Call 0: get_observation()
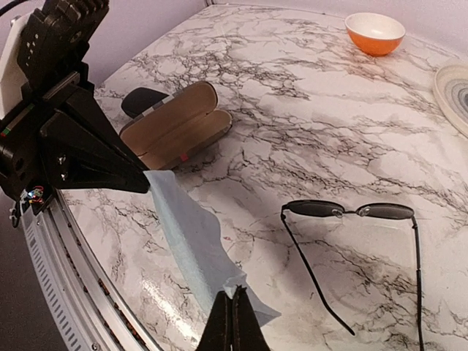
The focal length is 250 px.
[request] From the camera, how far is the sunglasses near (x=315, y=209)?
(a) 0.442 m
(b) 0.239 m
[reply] (b) 0.239 m
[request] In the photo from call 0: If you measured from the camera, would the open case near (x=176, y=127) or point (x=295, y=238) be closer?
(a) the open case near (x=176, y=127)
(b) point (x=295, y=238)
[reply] (b) point (x=295, y=238)
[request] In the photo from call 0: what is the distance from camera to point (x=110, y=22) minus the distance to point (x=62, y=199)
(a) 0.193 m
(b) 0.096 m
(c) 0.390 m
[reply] (a) 0.193 m
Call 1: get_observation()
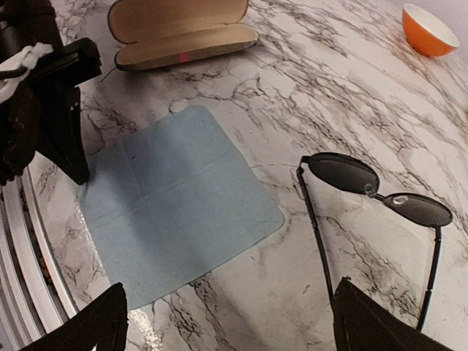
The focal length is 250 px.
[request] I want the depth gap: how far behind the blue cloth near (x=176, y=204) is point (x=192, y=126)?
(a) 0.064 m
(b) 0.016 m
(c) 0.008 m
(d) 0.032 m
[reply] (d) 0.032 m
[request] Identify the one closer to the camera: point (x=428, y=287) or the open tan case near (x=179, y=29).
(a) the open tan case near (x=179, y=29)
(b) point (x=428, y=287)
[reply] (b) point (x=428, y=287)
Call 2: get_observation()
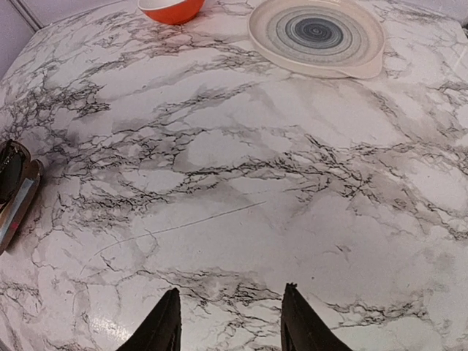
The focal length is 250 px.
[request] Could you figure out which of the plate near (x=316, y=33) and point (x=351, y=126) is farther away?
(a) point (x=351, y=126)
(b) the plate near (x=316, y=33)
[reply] (b) the plate near (x=316, y=33)
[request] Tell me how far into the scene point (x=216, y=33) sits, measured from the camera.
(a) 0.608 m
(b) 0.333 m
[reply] (b) 0.333 m
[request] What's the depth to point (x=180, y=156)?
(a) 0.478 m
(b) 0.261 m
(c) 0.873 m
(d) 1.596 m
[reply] (b) 0.261 m
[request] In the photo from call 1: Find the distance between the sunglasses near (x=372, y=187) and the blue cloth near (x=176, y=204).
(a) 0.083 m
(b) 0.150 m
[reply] (b) 0.150 m
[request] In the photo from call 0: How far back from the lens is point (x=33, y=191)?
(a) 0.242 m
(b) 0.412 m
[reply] (b) 0.412 m
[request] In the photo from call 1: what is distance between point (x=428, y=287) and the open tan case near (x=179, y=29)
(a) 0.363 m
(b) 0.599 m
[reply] (a) 0.363 m
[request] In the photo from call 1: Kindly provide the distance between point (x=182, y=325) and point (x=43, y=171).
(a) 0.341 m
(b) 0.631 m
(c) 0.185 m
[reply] (c) 0.185 m
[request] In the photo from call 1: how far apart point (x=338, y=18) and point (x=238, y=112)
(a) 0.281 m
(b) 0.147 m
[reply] (a) 0.281 m
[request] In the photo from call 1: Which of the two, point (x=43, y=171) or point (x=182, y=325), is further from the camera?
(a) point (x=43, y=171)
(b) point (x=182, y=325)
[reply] (a) point (x=43, y=171)
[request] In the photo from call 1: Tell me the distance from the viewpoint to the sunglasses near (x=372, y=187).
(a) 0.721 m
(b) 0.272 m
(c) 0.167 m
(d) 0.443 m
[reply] (c) 0.167 m
